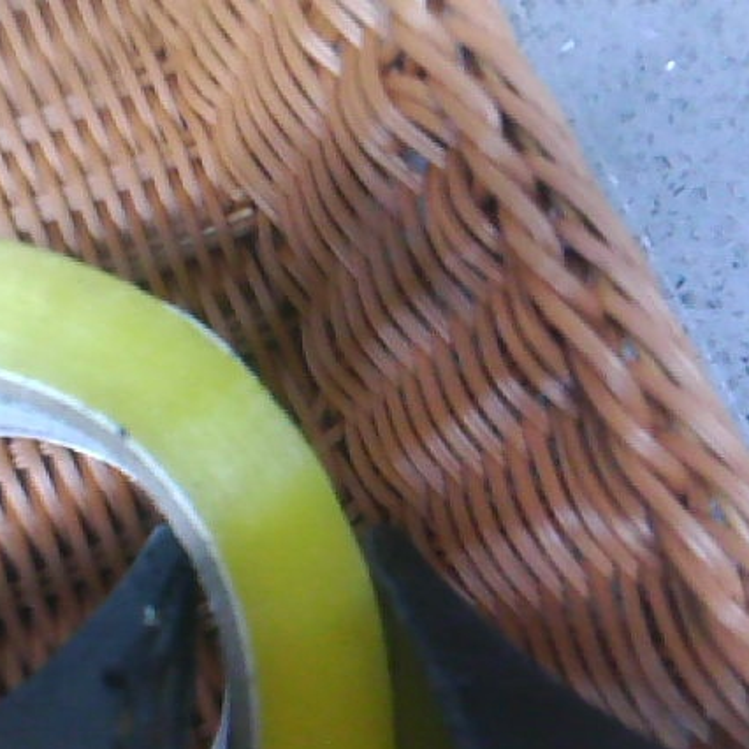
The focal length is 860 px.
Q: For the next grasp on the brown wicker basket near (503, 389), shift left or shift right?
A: right
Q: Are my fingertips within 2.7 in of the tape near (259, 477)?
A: Yes.
